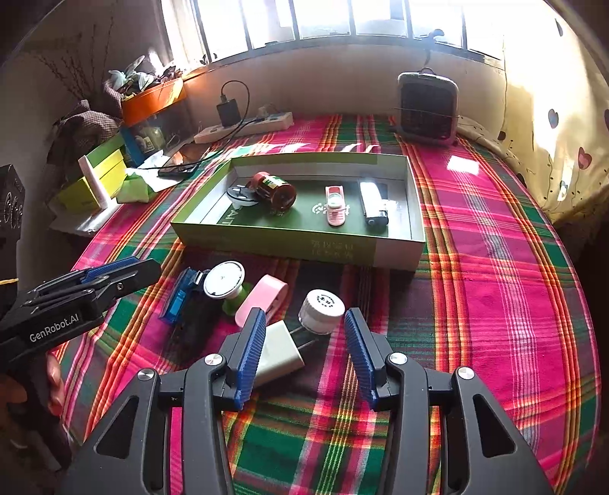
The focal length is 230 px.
<question>Depth of pixel <335, 404> from the viewer (centimetres)? Tell me briefly.</question>
<answer>It's roughly 12.5 centimeters from the lens.</answer>
<question>Of pixel <230, 257> and pixel <324, 136>, which has the smaller depth? Tell me briefly.</question>
<answer>It looks like pixel <230, 257> is nearer.</answer>
<question>Tell me the distance from the viewpoint to pixel <419, 436>. Use centimetres. Tell me briefly.</question>
<answer>Close to 4.2 centimeters.</answer>
<question>Quick check: how far is pixel <419, 436> from pixel <330, 246> (centimetres)? Tell me briefly.</question>
<answer>Around 15.3 centimeters.</answer>
